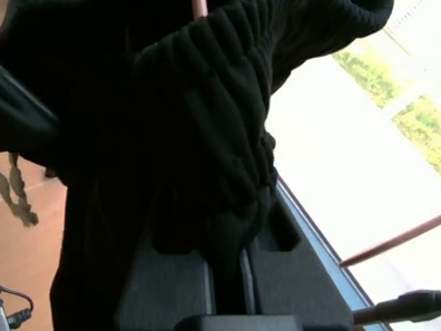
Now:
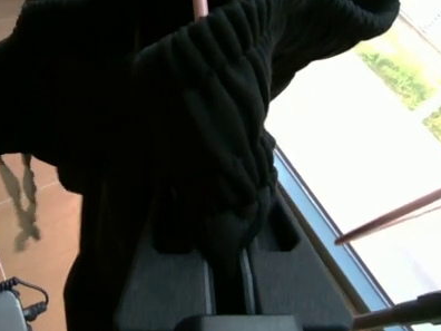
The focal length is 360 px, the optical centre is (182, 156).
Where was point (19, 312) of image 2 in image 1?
[3, 320]
